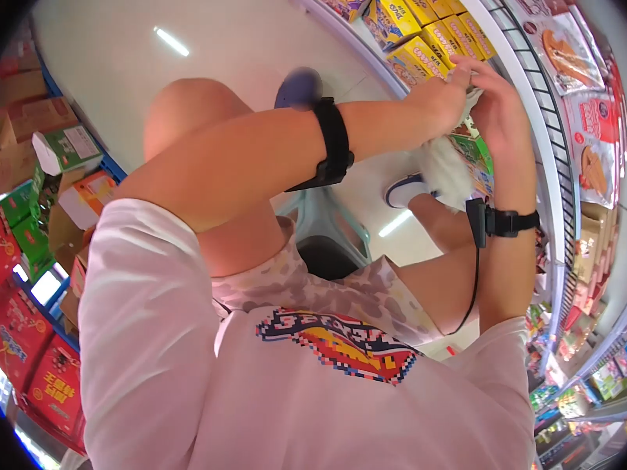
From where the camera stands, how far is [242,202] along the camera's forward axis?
0.600 feet

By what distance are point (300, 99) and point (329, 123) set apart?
1.807ft

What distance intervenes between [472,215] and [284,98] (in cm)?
58.7

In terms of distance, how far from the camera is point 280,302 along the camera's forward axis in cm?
37.4

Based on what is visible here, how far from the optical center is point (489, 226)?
27.2cm

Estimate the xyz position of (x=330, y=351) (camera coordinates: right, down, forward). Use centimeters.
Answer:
(1.6, 12.2, 22.9)

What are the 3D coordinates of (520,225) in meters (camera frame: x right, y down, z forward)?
(0.268, -0.011, 0.226)

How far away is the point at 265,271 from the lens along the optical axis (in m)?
0.330

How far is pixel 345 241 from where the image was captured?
1.931 feet

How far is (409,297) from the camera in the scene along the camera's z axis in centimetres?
40.0

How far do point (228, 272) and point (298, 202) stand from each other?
44.5 cm

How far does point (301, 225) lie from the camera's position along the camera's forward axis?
60.0 cm

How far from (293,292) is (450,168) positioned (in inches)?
12.06

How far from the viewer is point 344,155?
19.1 centimetres

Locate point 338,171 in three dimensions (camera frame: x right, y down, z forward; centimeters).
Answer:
(2.2, -5.6, 20.7)

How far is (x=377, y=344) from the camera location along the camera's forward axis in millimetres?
294
